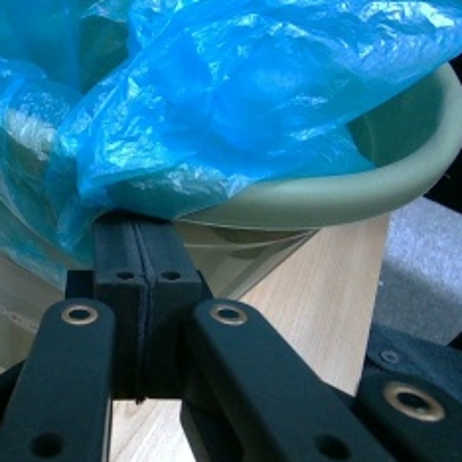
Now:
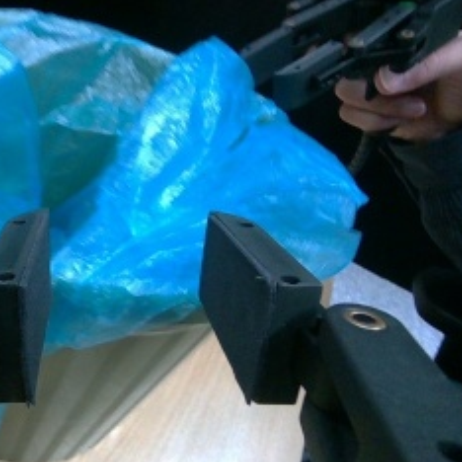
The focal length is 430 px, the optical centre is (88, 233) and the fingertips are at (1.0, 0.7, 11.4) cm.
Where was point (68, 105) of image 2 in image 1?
out of view
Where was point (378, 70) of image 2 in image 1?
out of view
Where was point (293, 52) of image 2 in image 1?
out of view
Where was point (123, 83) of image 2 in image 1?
out of view
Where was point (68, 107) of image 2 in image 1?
[109, 0]
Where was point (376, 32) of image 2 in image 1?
out of view
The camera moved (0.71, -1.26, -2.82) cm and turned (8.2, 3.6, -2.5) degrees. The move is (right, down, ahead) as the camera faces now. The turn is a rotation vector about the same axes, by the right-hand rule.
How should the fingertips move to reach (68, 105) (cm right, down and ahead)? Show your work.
Match in image 1: out of view, so can't triangulate
Depth by eye ~ 25.9 cm
Right of the camera = (x - centre x) * depth / focal length = (68 - 88) * 25.9 / 430 = -1.2 cm
Down from the camera = (y - centre y) * depth / focal length = (105 - 233) * 25.9 / 430 = -7.7 cm
Offset = (right, down, depth) - fingertips = (-1.2, -7.7, 25.9) - (1.0, 0.7, 11.4) = (-2.2, -8.4, 14.5) cm
Between the fingers? no
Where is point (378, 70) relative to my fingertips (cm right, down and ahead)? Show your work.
Match in image 1: out of view, so can't triangulate
Depth by eye ~ 25.5 cm
Right of the camera ~ 17.3 cm
Down from the camera ~ -9.8 cm
Offset = (right, down, depth) - fingertips = (17.3, -9.8, 25.5) - (1.0, 0.7, 11.4) = (16.3, -10.5, 14.1) cm
Between the fingers? no
